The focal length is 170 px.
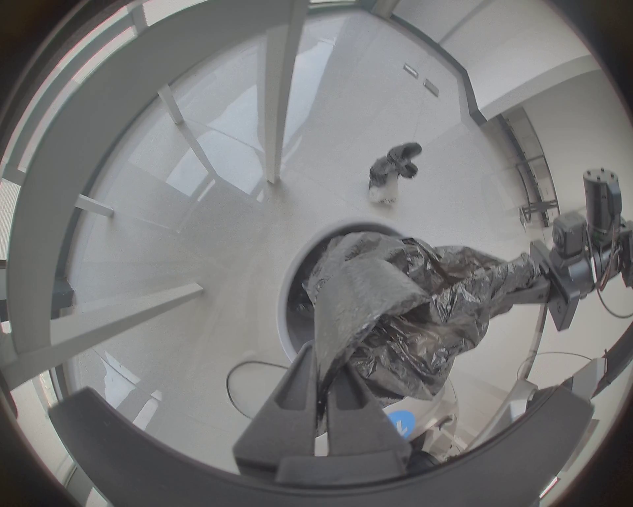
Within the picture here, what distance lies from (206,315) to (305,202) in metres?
0.376

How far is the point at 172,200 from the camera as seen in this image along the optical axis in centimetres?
33.9

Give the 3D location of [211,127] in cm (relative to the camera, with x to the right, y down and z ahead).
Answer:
(-29.7, -35.8, 36.5)

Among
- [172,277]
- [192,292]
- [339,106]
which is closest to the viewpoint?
[192,292]

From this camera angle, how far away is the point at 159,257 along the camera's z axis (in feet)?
1.074

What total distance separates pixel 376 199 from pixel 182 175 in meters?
0.530

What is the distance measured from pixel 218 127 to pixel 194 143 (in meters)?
0.080

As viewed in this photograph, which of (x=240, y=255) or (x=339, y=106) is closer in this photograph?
(x=240, y=255)

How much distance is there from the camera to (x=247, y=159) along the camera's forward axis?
15.47 inches

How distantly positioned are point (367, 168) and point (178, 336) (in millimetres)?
711

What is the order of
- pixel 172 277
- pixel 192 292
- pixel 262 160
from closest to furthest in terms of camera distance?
1. pixel 192 292
2. pixel 172 277
3. pixel 262 160

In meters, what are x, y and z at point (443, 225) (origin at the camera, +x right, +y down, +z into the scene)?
(0.498, -0.114, 0.569)

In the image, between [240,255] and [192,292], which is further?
[240,255]

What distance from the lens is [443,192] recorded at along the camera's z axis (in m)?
0.581

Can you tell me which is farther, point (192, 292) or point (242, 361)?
point (242, 361)

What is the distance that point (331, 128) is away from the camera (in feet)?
1.506

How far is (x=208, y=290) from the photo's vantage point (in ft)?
1.180

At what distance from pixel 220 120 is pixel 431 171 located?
771mm

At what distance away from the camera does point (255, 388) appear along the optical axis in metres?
0.373

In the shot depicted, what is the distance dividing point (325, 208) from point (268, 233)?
0.164 metres

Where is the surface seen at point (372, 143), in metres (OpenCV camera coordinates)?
(0.190, -0.373, 0.496)

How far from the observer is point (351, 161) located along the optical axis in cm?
47.1

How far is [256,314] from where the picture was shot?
388 millimetres
